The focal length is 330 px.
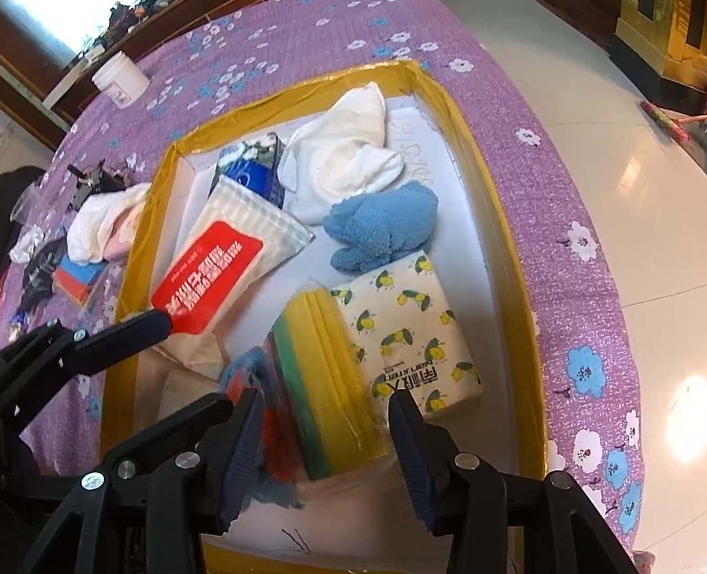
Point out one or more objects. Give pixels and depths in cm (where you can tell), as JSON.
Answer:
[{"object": "towel", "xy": [351, 153], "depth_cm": 19.0}, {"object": "small cloth", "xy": [383, 231], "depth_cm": 15.0}, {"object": "tissue pack", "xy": [410, 326], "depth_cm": 14.2}, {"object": "table", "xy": [318, 7]}, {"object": "crowded red-blue cloth", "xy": [270, 423]}, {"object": "tray", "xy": [504, 243], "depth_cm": 13.2}]

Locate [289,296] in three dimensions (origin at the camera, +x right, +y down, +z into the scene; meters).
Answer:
(-0.038, 0.006, 0.196)

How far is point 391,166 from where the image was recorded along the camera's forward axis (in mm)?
195

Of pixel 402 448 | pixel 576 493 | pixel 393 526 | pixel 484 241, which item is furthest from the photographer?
pixel 484 241

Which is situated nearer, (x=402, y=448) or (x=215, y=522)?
(x=215, y=522)

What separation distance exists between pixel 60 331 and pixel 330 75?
0.830 feet

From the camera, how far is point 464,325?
0.16 m

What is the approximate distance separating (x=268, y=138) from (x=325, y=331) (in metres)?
0.17

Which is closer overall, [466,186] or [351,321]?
[351,321]

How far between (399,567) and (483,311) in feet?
0.44

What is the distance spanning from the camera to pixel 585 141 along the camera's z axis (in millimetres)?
889

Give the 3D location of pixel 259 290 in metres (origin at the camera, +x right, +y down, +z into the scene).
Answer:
(-0.059, 0.002, 0.204)

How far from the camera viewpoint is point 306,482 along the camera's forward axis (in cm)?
13.0

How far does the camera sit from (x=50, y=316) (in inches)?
11.42

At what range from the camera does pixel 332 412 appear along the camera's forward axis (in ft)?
0.42

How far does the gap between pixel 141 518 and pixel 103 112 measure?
84.3 cm

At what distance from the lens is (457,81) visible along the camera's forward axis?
235mm

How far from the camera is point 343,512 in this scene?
136 mm
